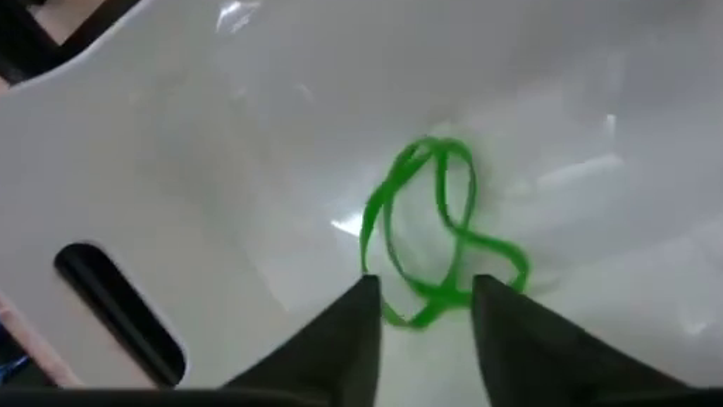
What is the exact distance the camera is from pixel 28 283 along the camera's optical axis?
13.8 centimetres

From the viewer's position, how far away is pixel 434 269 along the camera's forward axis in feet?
0.58

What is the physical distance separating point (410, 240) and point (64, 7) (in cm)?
16.4

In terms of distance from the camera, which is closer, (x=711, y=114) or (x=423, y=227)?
(x=711, y=114)

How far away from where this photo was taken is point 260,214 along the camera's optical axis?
7.54 inches

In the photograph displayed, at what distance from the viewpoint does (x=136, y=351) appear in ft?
0.51

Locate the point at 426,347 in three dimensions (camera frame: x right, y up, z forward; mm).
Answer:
(28, -63, 196)

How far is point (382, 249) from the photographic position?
18.0cm

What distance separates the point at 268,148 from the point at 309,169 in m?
0.02

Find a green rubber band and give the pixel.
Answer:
(433, 224)

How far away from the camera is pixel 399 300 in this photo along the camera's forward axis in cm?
18.7

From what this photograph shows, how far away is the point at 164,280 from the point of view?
168 mm

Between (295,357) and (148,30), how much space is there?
10.3 cm

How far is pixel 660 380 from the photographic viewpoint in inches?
2.24

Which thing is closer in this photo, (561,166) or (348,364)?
(348,364)

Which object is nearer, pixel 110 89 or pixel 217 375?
pixel 110 89

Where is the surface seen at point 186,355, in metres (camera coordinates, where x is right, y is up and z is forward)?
(-0.062, -0.054, 0.164)

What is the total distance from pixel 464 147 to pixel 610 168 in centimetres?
4.7
